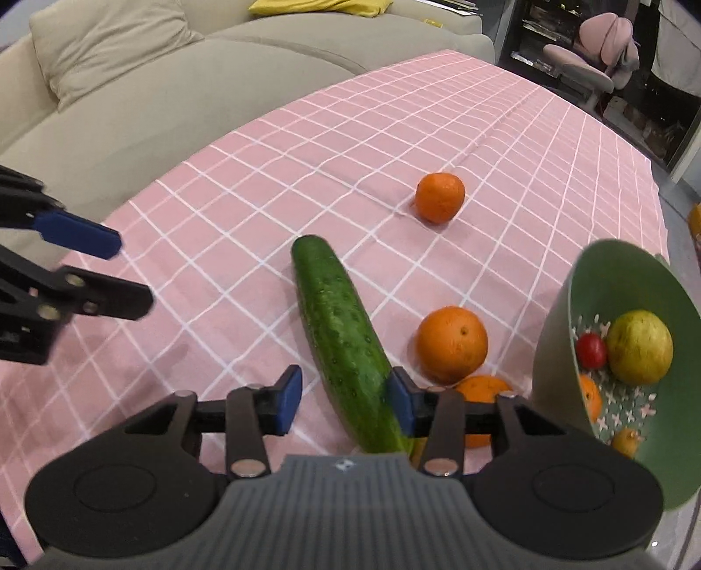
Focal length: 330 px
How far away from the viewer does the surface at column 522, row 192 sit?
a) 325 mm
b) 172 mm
a
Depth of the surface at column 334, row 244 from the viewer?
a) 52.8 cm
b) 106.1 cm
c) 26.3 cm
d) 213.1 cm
c
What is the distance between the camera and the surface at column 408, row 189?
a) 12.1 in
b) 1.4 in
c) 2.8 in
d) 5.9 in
a
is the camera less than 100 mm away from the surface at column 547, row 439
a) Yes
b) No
a
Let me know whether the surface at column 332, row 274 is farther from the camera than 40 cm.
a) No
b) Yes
a
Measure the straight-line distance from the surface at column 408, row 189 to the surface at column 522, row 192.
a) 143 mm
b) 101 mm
a
